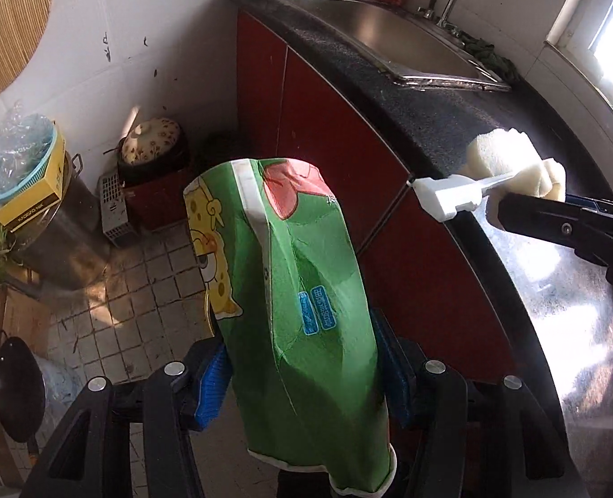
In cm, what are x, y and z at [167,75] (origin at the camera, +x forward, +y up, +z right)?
(71.2, 58.9, -46.9)

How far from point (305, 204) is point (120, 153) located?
3.187 feet

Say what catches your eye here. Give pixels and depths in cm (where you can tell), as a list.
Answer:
- green cartoon-printed carton [292,287]: 8.5 cm
- black wok [14,399]

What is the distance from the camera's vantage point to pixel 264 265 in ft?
0.276

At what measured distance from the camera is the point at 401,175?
1.129 ft

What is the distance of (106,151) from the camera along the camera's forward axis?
81.4cm

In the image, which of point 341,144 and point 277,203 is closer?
point 277,203

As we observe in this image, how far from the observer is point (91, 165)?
2.679 ft

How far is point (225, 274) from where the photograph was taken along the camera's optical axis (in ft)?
0.288

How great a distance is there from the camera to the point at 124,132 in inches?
31.51

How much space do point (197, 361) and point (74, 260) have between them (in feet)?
3.349

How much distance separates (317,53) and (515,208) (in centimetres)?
35.0

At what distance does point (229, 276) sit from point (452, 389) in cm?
7.7

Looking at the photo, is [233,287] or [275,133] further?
[275,133]

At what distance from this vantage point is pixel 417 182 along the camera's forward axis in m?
0.092

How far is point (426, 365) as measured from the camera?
0.241 feet

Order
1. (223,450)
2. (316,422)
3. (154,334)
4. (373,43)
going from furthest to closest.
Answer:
1. (154,334)
2. (223,450)
3. (373,43)
4. (316,422)

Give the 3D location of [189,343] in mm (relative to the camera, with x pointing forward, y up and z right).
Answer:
(838, -321, -394)
